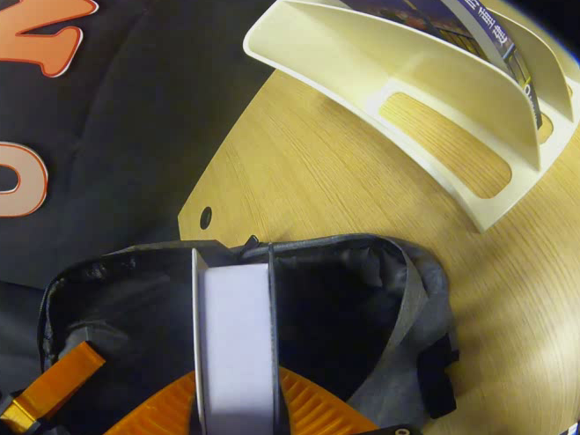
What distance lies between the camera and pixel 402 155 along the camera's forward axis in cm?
29.9

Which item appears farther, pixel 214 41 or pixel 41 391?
pixel 214 41

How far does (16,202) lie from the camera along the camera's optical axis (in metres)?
0.439

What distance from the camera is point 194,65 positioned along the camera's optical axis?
17.61 inches

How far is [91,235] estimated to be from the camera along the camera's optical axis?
657 millimetres

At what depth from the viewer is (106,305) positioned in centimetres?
15.6

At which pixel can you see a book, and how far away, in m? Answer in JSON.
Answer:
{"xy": [237, 389], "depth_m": 0.098}

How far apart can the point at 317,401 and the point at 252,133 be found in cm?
54.2

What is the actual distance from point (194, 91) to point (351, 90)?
339mm

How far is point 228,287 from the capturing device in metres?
0.123

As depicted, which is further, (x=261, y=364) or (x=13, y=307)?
(x=13, y=307)

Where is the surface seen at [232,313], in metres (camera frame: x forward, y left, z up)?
(0.118, 0.025, -0.048)

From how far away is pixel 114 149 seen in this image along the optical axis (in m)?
0.505

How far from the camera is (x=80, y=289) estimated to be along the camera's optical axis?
5.63 inches

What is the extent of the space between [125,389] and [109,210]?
0.626m

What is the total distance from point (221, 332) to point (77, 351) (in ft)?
0.387

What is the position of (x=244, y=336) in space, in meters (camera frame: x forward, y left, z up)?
(0.112, 0.019, -0.059)

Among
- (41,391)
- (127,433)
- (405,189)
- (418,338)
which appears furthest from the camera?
(405,189)
